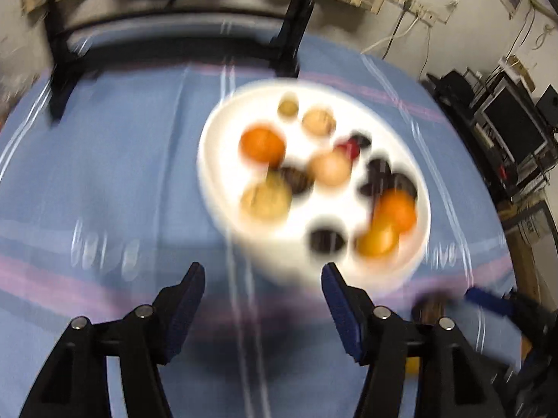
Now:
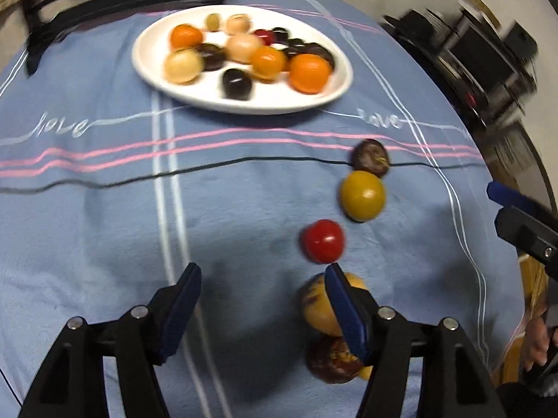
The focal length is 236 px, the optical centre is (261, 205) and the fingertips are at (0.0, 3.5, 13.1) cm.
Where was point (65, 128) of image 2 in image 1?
[111, 258]
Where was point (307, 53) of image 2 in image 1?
[395, 187]
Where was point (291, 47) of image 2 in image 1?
[377, 175]
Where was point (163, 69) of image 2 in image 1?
[241, 205]
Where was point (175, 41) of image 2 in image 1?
[250, 150]
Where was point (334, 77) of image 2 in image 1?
[417, 220]
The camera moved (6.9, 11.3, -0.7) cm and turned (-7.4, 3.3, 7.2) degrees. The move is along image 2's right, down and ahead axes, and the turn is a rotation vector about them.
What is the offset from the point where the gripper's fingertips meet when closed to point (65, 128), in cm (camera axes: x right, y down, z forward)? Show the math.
Same point in image 1: (111, 258)
Lens distortion: too large to triangulate
Depth by eye ≈ 16.3 cm
Right of the camera ≈ -19.4 cm
Down from the camera ≈ -7.6 cm
Offset = (right, down, depth) − fingertips = (-19.4, -7.6, 16.3) − (0.0, 3.5, 13.1) = (-19.4, -11.1, 3.2) cm
Would closing now pinch that exact spot? no
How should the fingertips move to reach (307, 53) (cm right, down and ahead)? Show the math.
Same point in image 1: (395, 187)
Lens distortion: too large to triangulate
Depth by eye ≈ 23.5 cm
Right of the camera ≈ 5.5 cm
Down from the camera ≈ -18.2 cm
Offset = (right, down, depth) − fingertips = (5.5, -18.2, 23.5) − (0.0, 3.5, 13.1) = (5.5, -21.7, 10.4) cm
Would closing now pinch that exact spot? no
